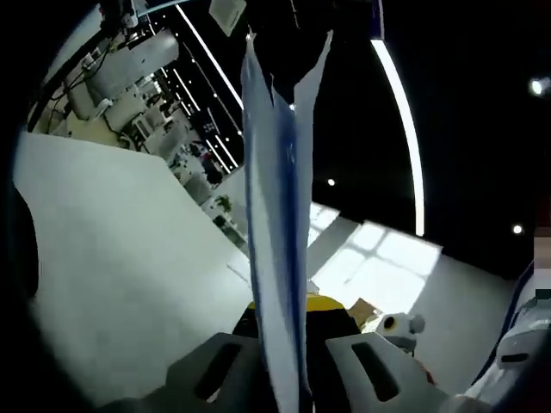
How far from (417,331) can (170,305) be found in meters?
0.37

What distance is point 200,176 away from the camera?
6.897 ft

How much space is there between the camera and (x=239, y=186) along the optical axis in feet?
19.99

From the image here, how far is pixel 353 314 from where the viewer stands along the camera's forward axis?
1.50 meters

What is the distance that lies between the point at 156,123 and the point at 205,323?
3.62 meters

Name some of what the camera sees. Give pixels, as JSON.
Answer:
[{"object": "papers", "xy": [275, 258]}, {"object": "white table", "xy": [112, 258]}]

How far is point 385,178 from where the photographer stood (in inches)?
107.02

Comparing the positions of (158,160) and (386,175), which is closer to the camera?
(158,160)

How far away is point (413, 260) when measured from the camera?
232.3 centimetres

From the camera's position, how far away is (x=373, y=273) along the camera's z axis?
2.59 m

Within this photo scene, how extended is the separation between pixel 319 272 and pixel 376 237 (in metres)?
1.23

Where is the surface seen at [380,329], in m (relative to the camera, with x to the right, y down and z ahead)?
(0.158, 0.217, 0.240)

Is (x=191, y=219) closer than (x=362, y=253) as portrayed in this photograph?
Yes

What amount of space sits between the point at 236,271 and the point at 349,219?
3.52 meters

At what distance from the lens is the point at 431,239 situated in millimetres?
2355

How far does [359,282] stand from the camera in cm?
259.6

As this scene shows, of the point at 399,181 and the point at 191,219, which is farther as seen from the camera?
the point at 399,181

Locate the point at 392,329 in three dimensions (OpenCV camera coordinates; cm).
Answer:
(17.1, 21.0, 22.1)
